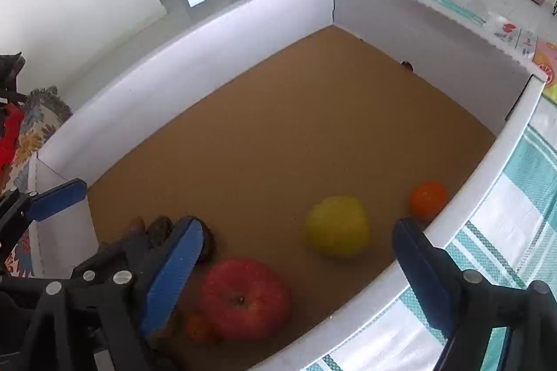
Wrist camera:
After mirroring the image horizontally, which of the two has the larger x coordinate, the yellow round fruit at 338,225 or the red apple? the red apple
To shift a digital zoom from framing the yellow round fruit at 338,225 to framing the red apple, which horizontal direction must the view pan in the image, right or left? left
